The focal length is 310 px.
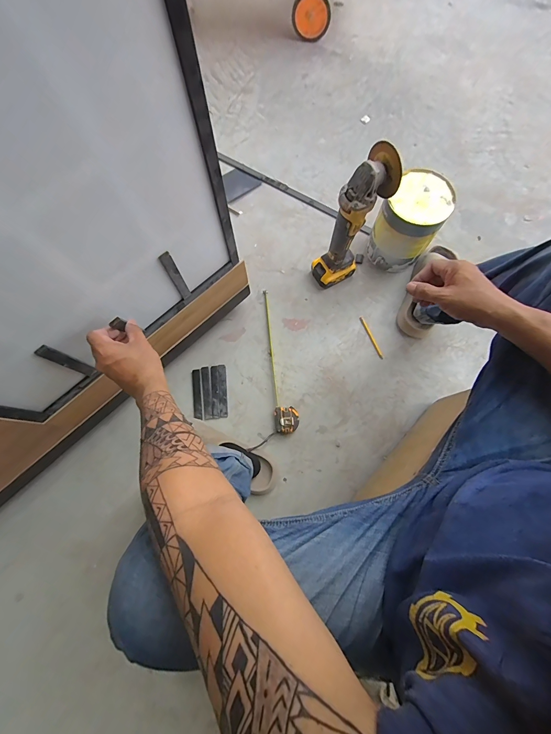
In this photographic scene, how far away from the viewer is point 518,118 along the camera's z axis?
3.500ft

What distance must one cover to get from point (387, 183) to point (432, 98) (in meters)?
0.773

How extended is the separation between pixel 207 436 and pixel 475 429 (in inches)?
21.79

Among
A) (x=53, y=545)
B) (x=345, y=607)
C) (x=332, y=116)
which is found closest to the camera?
(x=345, y=607)

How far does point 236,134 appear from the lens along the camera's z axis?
1084mm

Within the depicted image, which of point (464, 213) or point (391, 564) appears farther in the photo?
point (464, 213)

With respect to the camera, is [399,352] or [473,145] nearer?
[399,352]

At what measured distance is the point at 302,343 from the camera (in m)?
0.885

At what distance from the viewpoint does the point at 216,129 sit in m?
1.085

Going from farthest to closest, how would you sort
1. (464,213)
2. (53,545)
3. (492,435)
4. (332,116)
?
(332,116)
(464,213)
(53,545)
(492,435)

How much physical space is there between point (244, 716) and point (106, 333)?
487mm

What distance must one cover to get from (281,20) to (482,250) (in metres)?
1.096

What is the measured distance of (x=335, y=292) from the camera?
2.981ft

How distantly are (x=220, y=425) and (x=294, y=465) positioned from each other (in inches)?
8.54

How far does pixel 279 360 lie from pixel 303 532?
1.774ft

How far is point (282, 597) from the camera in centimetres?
21.3

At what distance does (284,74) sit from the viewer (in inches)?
43.40

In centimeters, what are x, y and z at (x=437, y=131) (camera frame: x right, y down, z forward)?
(54.3, -79.2, 104.6)

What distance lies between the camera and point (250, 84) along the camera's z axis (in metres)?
1.113

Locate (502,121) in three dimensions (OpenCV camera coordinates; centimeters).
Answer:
(77.5, -84.0, 106.6)

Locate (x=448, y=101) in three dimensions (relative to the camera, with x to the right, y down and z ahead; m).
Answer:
(0.595, -0.913, 1.070)

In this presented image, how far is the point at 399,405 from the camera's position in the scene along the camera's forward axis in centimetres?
83.0

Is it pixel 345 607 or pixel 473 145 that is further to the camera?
pixel 473 145
